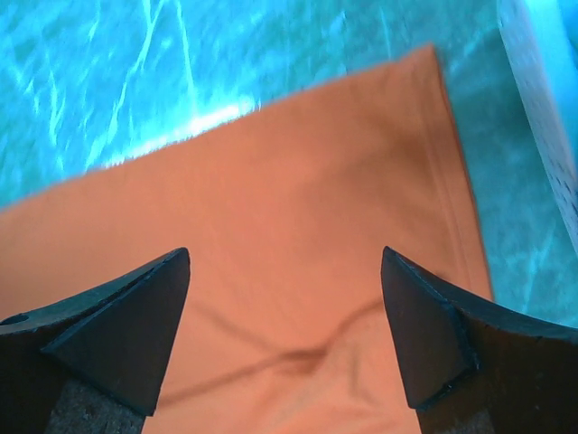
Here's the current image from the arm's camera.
Prompt: Along the approach direction, how far must the gripper still advance to reach the orange cloth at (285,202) in cm? Answer in JSON.
Response: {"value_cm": 8.1}

